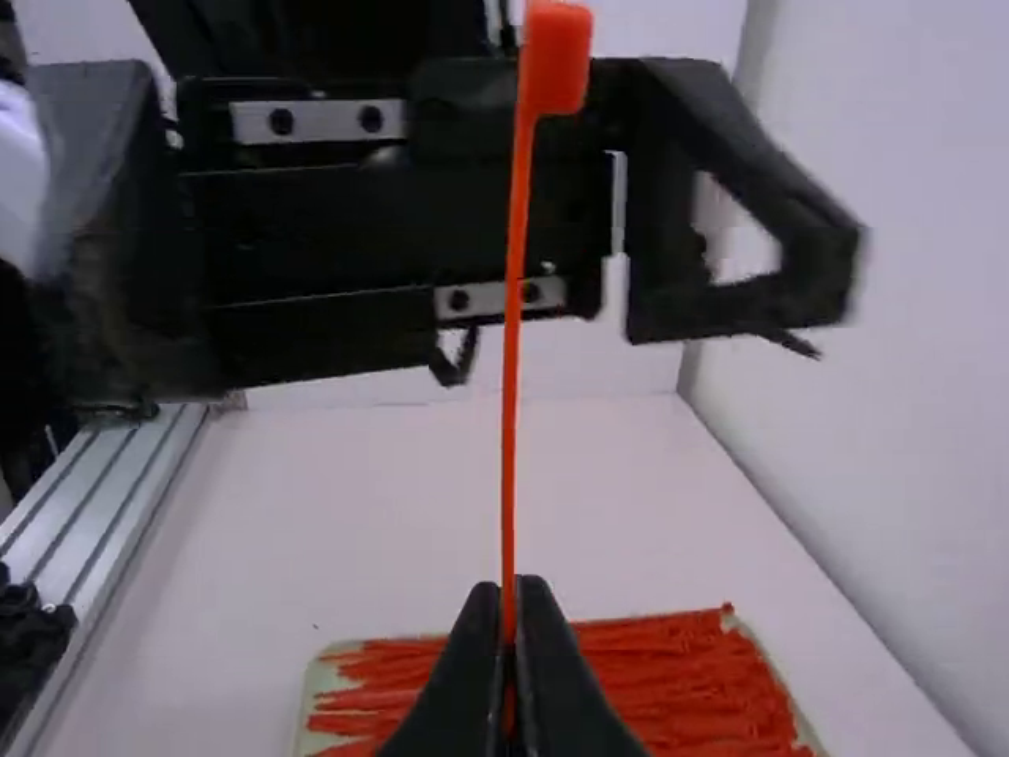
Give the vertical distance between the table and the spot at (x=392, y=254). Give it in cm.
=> It's 39.1 centimeters up.
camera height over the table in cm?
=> The camera is at 43.5 centimeters.
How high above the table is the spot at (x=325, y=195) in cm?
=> Its height is 40.5 centimeters.
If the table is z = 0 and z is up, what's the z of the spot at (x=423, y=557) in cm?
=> It's 0.0 centimeters up.
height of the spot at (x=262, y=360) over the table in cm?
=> It's 37.1 centimeters up.
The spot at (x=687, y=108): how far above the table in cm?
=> Its height is 42.8 centimeters.
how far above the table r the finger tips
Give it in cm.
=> I'd estimate 36.0 centimeters.
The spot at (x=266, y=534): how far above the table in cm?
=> Its height is 0.0 centimeters.
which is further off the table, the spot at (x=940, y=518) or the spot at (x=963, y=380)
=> It's the spot at (x=963, y=380).
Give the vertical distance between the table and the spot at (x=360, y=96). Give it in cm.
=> It's 42.5 centimeters up.
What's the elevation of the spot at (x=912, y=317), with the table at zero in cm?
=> Its height is 25.6 centimeters.
